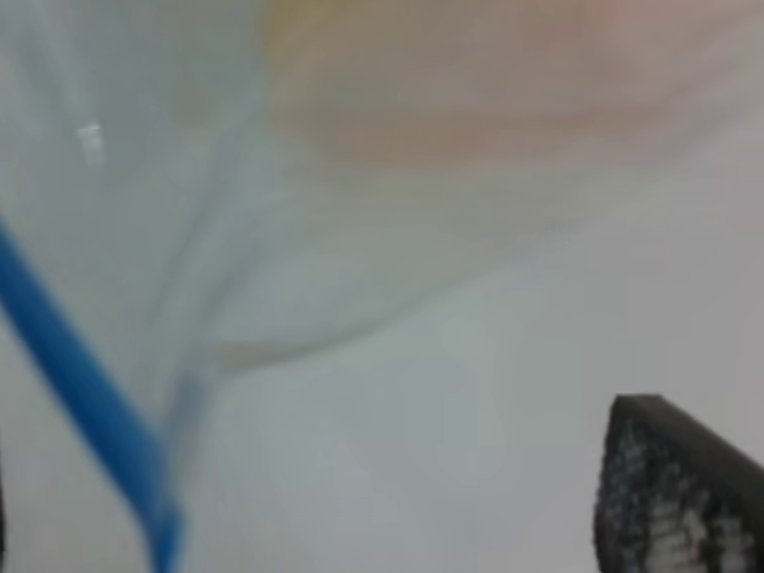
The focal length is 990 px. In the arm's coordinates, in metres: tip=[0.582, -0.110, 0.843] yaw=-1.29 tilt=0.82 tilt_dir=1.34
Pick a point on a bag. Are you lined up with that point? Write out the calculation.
Bag: at (203, 167)
Going straight down, the gripper lands at: (677, 350)
Error right in the image ≈ -0.143 m
Error up in the image ≈ 0.040 m
Image right, in the arm's axes = (cos(yaw), sin(yaw)) = (cos(-1.29), sin(-1.29)) = (0.277, -0.961)
Image up, in the arm's axes = (-sin(yaw), cos(yaw)) = (0.961, 0.277)
Move = error right × image right + error up × image up = -0.143 × (0.277, -0.961) + 0.040 × (0.961, 0.277) = (-0.001, 0.149) m
Target = tip + move = (0.582, -0.110) + (-0.001, 0.149) = (0.581, 0.039) m
Length of the move = √((-0.001)² + 0.149²) = 0.149 m
Lined up (within 0.02 m)? 0.149 ≥ 0.02, so no
